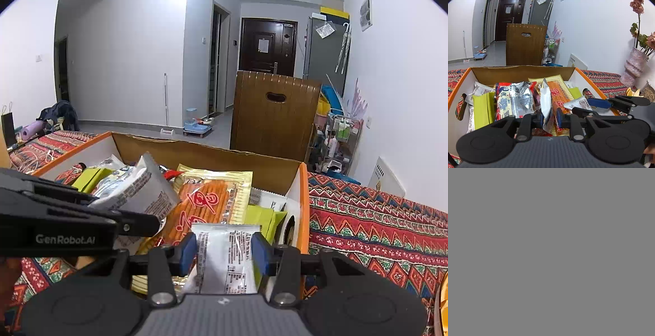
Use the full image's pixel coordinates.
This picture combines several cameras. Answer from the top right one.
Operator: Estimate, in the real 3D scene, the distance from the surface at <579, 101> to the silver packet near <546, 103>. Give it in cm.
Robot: 10.2 cm
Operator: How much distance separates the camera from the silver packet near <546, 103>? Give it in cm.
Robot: 13.0 cm
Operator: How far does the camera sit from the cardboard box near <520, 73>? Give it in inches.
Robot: 9.9 in
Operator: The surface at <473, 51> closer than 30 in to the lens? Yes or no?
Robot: no
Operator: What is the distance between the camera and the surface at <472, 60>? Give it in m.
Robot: 1.780 m
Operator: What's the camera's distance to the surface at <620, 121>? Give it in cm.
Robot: 9.9 cm
